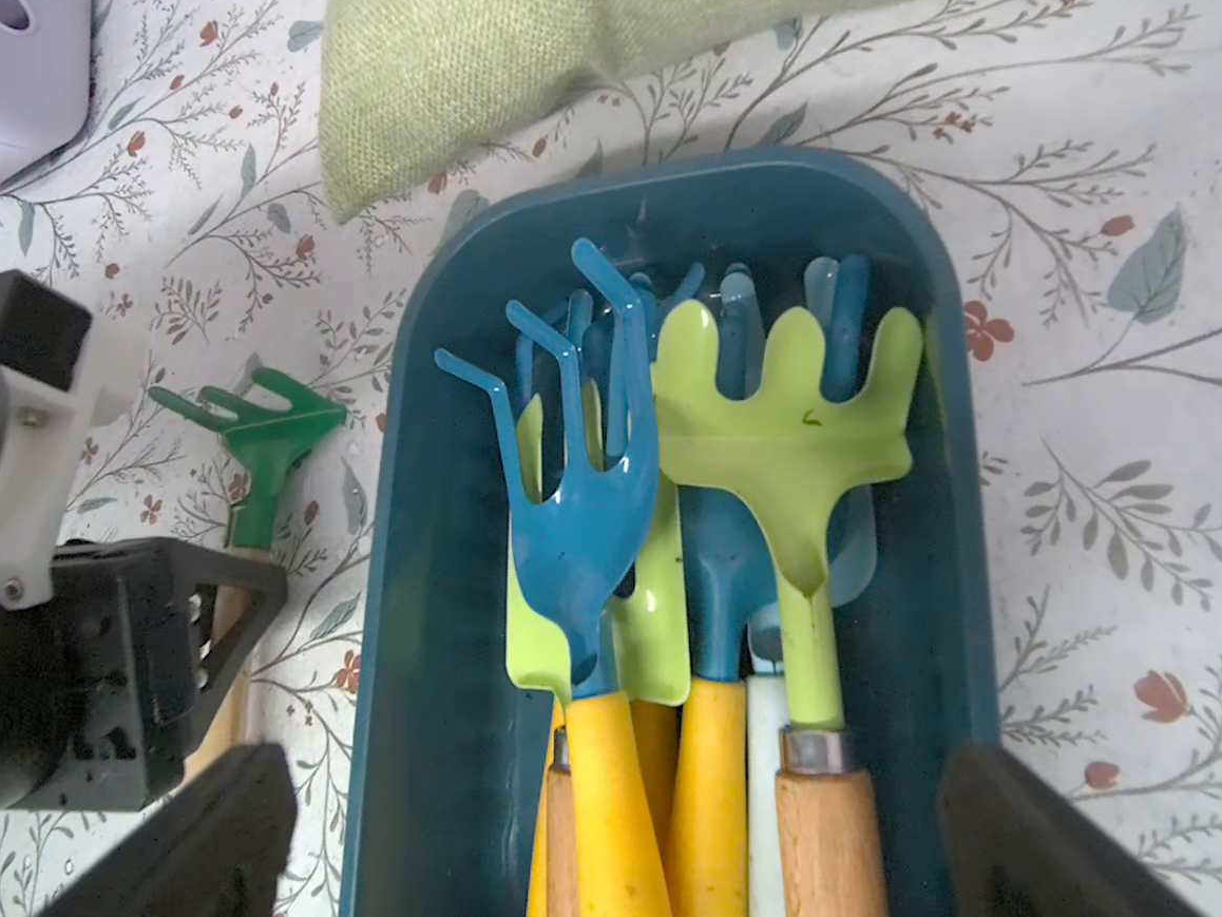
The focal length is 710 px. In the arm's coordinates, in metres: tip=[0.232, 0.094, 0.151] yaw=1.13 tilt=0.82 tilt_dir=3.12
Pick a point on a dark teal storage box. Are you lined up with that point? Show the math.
Dark teal storage box: pixel (451, 736)
Going straight down, the gripper lands at: (773, 699)
Offset right in the image ~ -0.105 m
Offset up in the image ~ -0.017 m
Image right, in the arm's axes = (cos(yaw), sin(yaw)) = (cos(1.13), sin(1.13)) = (0.427, 0.904)
Image up, in the arm's axes = (-sin(yaw), cos(yaw)) = (-0.904, 0.427)
Move = offset right * image right + offset up * image up = -0.105 * (0.427, 0.904) + (-0.017) * (-0.904, 0.427) = (-0.029, -0.102) m
Goal = tip + move = (0.232, 0.094) + (-0.029, -0.102) = (0.203, -0.008) m
Length of the move = sqrt((-0.029)**2 + (-0.102)**2) = 0.106 m
Lined up (within 0.02 m)? 0.106 >= 0.02, so no
